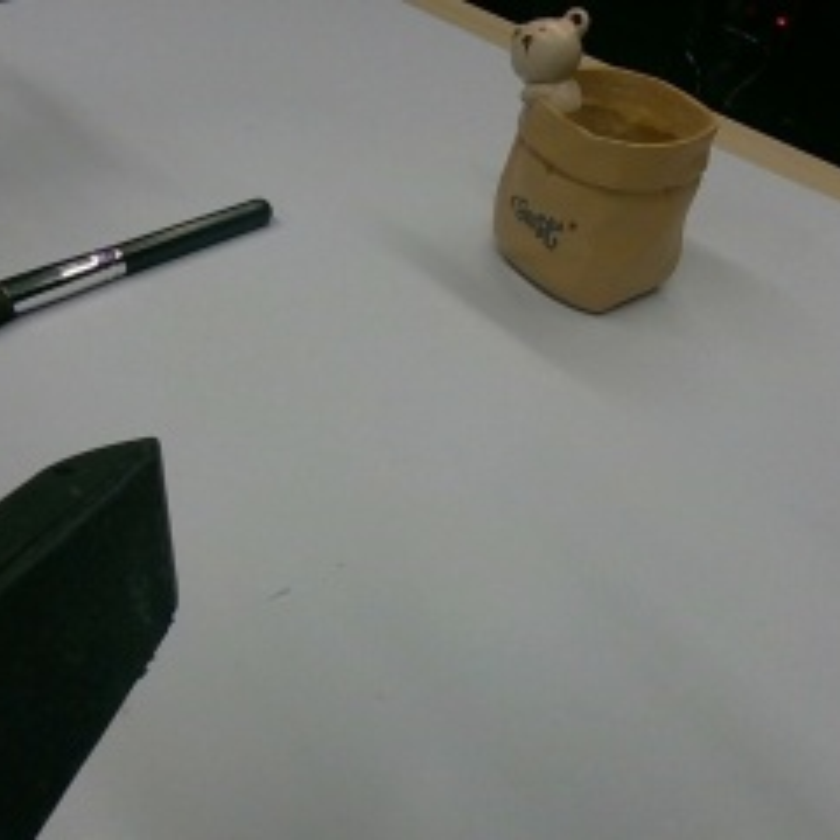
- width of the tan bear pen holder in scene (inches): 2.9
